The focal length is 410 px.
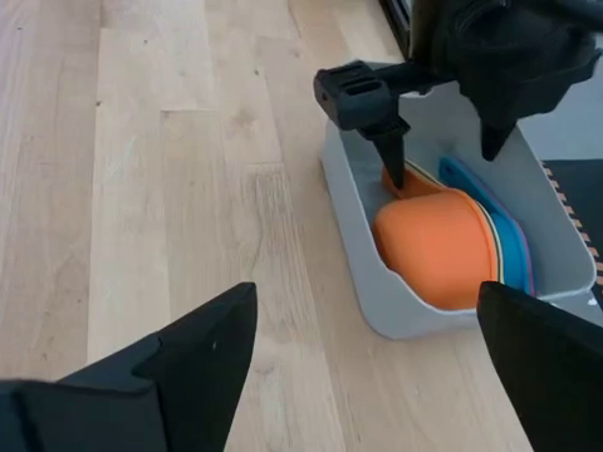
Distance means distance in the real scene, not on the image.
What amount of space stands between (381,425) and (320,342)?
0.06 m

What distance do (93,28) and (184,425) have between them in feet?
1.31

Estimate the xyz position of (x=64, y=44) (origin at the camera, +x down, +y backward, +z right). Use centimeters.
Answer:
(-15.2, -35.2, -19.8)

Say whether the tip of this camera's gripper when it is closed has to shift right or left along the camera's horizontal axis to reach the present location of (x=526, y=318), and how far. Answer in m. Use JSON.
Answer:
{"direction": "right", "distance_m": 0.029}

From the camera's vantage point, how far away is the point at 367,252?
0.26 metres

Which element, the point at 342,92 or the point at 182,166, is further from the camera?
the point at 182,166

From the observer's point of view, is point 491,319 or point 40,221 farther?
point 40,221

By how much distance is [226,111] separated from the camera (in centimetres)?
35.3

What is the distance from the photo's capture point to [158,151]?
1.046 ft

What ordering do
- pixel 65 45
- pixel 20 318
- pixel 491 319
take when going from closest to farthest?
pixel 491 319
pixel 20 318
pixel 65 45

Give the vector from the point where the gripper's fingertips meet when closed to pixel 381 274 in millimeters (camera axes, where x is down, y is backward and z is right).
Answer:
(10, -135, 31)

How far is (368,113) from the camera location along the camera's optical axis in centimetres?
24.5

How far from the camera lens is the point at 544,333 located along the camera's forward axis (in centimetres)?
7.5

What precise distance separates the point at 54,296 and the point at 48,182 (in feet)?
0.28

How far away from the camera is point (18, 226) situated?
0.883ft

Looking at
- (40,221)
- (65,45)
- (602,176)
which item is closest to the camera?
(40,221)

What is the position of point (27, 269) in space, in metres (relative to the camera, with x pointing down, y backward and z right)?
(0.027, -0.257, -0.167)

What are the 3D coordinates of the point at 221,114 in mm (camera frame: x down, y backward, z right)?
(-94, -349, -67)

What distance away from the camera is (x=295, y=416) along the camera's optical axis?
245 mm

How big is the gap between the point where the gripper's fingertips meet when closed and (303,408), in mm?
168

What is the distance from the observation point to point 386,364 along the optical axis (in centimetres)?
27.1

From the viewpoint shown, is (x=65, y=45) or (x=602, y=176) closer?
(x=65, y=45)

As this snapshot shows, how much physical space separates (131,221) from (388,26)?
363mm

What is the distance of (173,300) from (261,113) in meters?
0.18

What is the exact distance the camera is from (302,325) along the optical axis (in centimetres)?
27.4

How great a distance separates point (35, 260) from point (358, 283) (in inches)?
8.14

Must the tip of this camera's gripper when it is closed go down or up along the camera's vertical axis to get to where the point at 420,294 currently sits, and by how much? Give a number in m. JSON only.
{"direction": "down", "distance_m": 0.022}
